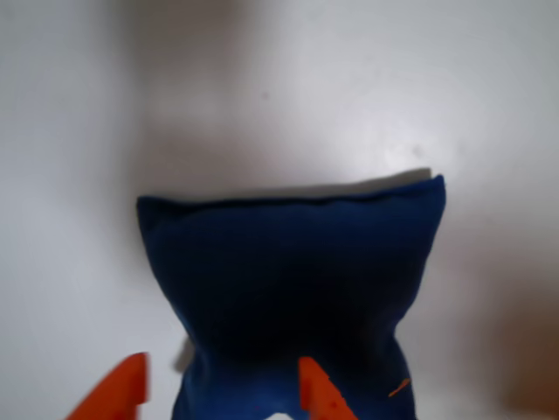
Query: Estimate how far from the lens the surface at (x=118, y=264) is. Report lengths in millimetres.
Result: The camera is 147 millimetres from the surface at (x=118, y=264).
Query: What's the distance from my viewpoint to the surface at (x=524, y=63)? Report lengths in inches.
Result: Its depth is about 4.3 inches.
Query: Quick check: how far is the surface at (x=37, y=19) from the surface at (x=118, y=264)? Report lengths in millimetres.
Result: About 103 millimetres apart.
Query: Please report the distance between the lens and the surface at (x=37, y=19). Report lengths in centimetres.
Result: The camera is 10.8 centimetres from the surface at (x=37, y=19).
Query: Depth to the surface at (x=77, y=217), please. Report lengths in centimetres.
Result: Estimated at 13.8 centimetres.
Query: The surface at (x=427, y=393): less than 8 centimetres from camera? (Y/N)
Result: N
